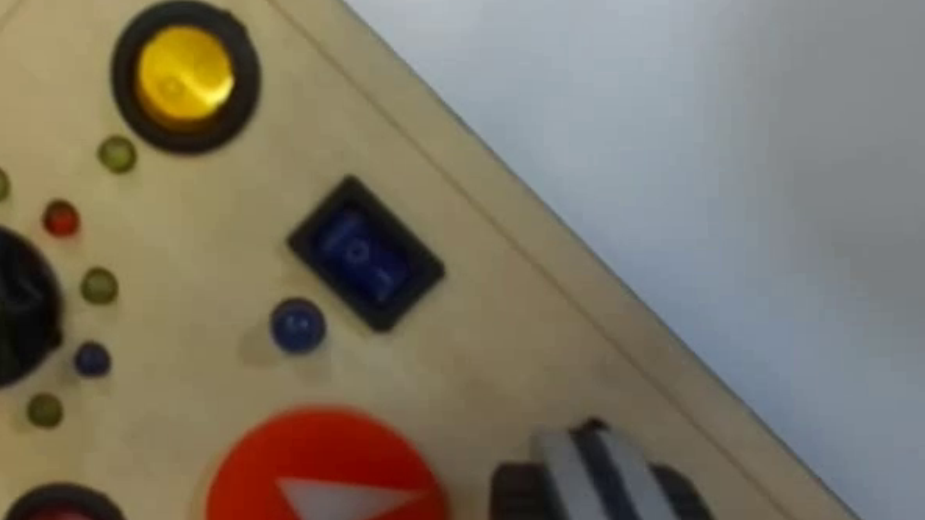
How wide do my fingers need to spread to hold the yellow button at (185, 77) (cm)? About 1.4 cm
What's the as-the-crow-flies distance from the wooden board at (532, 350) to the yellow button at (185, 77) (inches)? About 2.6 in
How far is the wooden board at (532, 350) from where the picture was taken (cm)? About 17.7 cm
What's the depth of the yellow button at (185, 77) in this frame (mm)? About 170 mm
